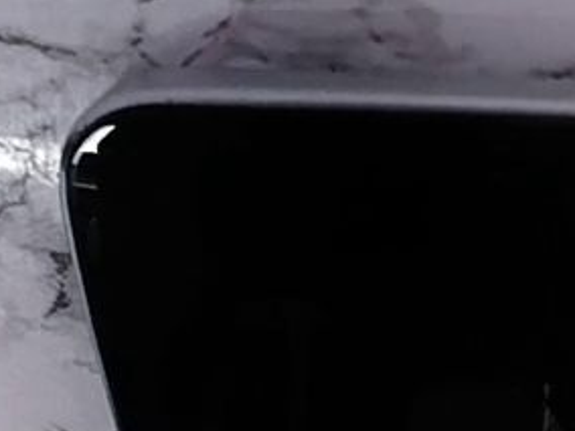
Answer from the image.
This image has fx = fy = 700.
How far off is point (136, 160) from whoever took this picture? Roughly is fine. 68 millimetres
From this vantage point, how far off is point (156, 3)? Roughly is fine. 68 millimetres
Tell me how far into the scene point (86, 203) sits, measured from the camera. Roughly is fine. 71 millimetres
Can you see whether point (495, 19) or point (67, 413) is farther from the camera? point (67, 413)
